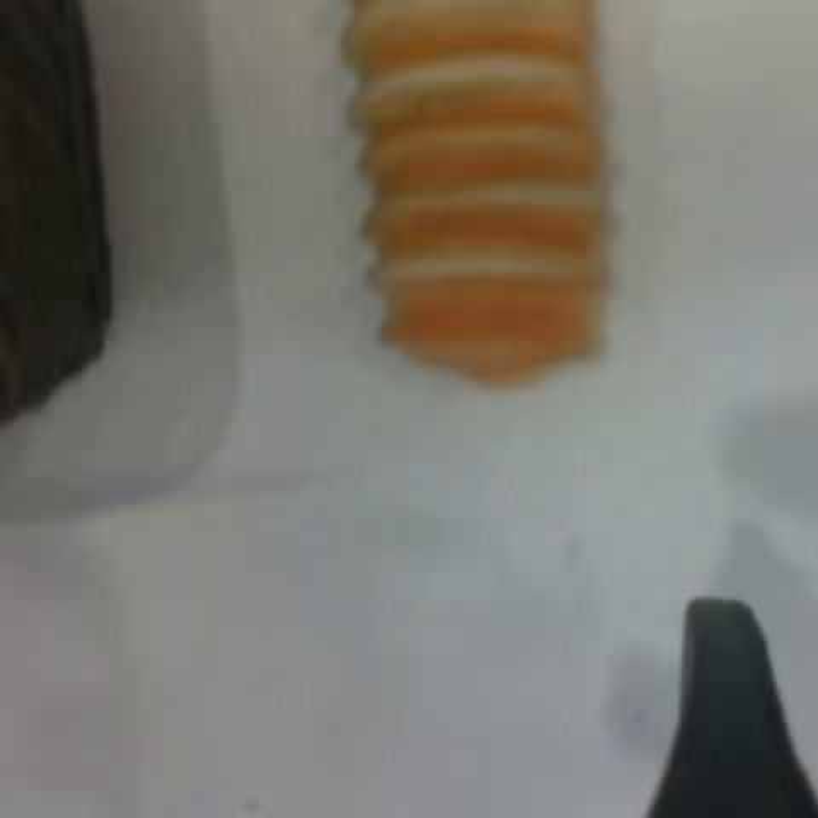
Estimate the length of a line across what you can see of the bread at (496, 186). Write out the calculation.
True size ~ 5.4 cm
Endpoints: (377, 195), (600, 180)
Size in pixels = sqrt((600 - 377)**2 + (195 - 180)**2) = 224 px
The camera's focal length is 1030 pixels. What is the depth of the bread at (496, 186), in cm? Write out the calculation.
Depth = focal length * true size / size in pixels = 1030 * 5.4 / 224 = 24.8 cm
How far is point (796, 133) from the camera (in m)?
0.28
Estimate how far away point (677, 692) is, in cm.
26.4
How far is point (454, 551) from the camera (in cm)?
27.5
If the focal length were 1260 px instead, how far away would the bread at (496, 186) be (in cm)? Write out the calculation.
Depth = focal length * true size / size in pixels = 1260 * 5.4 / 224 = 30.4 cm
